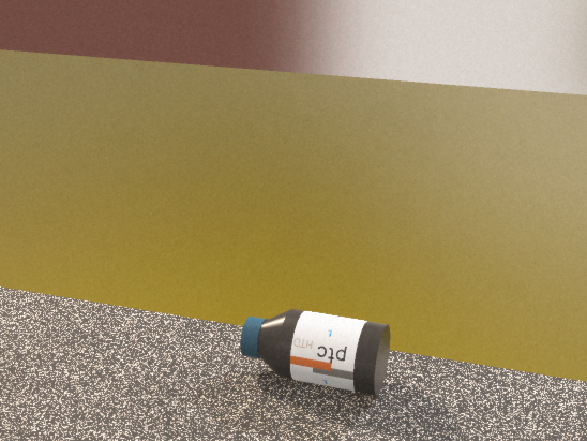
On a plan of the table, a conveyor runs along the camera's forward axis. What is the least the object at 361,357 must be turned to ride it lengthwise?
73°

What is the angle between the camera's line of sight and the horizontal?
22°

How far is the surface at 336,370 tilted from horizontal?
89°

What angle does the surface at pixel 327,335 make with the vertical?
55°

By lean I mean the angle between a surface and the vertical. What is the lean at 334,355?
24°

